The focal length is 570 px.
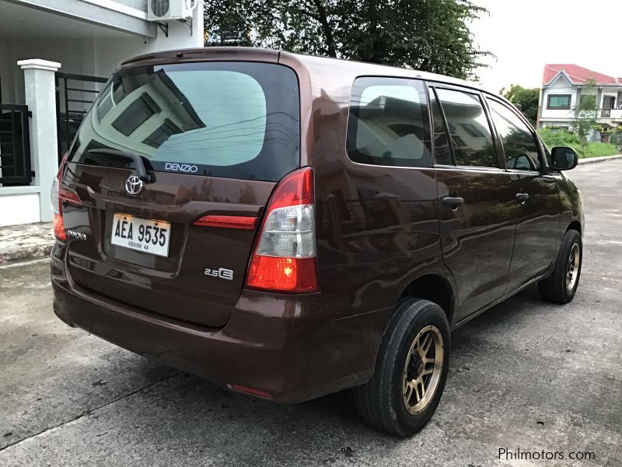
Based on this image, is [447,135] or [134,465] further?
[447,135]

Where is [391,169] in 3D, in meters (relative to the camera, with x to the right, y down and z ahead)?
(0.36, -0.29, 2.58)

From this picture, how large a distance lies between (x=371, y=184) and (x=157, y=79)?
116 cm

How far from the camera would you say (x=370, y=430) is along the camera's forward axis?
2.84m

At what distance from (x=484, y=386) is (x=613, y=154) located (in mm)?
41353

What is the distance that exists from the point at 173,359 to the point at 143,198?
69 cm

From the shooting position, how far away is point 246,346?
2.20 meters

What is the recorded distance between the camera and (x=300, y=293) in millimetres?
2170

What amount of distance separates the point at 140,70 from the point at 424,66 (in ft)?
57.6

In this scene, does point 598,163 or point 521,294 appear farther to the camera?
point 598,163

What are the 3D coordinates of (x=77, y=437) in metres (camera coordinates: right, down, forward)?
(-1.09, 0.95, 2.68)

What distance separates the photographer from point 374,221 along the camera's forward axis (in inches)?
96.2

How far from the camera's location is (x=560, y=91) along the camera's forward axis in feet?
190

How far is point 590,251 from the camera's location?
749 cm

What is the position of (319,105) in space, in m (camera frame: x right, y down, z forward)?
(0.04, -0.52, 2.32)

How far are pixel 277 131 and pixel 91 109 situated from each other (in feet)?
4.39

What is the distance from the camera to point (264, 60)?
2389 mm

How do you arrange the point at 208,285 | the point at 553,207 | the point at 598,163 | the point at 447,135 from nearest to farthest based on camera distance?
the point at 208,285
the point at 447,135
the point at 553,207
the point at 598,163

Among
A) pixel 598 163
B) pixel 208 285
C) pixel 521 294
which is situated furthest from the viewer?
pixel 598 163

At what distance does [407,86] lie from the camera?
9.56 ft

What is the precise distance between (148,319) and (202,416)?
29.7 inches

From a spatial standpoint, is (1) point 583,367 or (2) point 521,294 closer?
(1) point 583,367

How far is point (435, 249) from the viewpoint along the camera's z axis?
9.27ft
